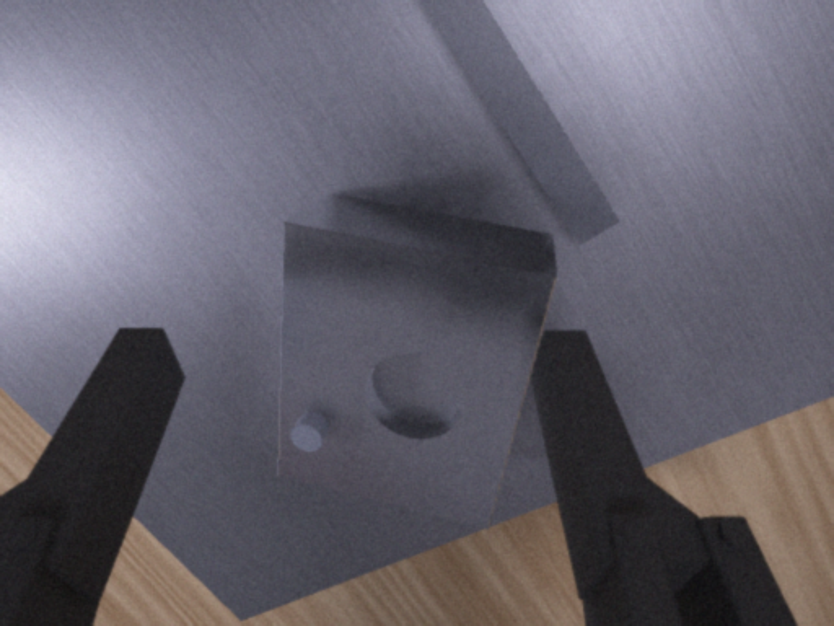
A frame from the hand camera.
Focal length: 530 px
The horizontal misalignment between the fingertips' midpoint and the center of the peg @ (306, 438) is 4.9 cm.
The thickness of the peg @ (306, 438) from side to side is 1.0 cm.
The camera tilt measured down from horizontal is 63 degrees.
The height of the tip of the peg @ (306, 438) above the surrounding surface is 0.7 cm.
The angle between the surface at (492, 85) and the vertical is 90 degrees.
